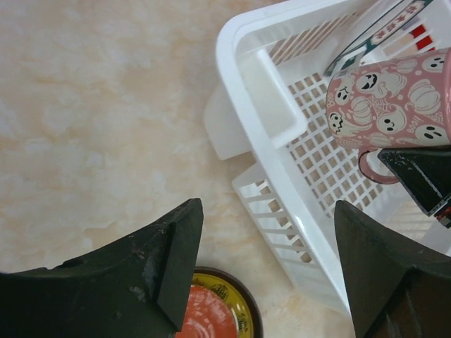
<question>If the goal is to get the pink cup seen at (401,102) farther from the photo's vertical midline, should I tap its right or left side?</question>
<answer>Left.</answer>
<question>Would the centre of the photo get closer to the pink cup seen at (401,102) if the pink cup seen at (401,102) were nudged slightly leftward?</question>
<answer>Yes.</answer>
